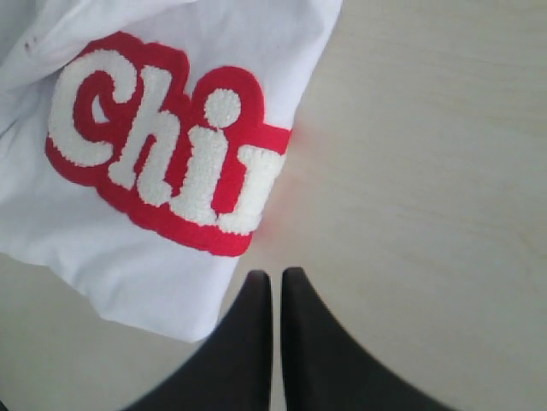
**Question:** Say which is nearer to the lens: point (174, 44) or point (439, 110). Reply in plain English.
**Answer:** It's point (439, 110).

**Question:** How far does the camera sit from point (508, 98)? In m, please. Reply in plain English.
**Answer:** Roughly 0.166 m from the viewpoint.

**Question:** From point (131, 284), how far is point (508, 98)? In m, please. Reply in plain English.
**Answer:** Estimated: 0.223 m.

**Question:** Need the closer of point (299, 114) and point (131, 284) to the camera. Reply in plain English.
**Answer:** Going with point (299, 114).

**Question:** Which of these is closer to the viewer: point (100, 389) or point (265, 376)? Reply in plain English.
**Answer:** I'd say point (265, 376).

